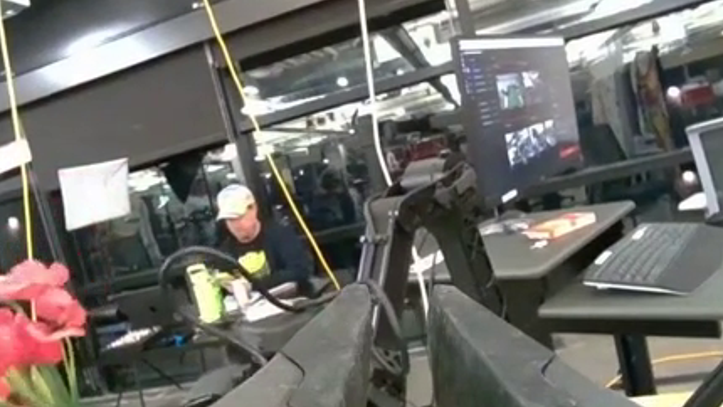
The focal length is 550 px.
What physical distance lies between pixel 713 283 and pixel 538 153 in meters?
0.529

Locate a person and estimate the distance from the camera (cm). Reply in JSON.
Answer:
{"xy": [249, 243], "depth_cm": 286.3}

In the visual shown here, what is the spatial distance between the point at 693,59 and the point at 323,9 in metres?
2.299

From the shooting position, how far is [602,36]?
344.6cm

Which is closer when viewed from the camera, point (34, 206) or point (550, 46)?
point (550, 46)

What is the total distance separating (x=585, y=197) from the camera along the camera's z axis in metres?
3.505

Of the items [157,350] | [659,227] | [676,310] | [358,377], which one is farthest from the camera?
[157,350]

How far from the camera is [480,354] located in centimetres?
7.4

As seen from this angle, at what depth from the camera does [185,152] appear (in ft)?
11.940

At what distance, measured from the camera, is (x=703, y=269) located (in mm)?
1030

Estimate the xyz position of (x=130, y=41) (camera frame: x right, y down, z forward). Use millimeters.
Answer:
(-1544, -1081, 3614)

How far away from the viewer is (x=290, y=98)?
3.641 m

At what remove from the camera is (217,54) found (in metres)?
3.593

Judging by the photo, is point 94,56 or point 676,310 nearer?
point 676,310

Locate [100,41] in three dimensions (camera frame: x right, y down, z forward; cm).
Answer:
(-176.1, -109.0, 363.8)

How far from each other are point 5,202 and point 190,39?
1.693 m

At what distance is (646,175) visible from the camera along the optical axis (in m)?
3.429

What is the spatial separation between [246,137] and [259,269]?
1.156 m
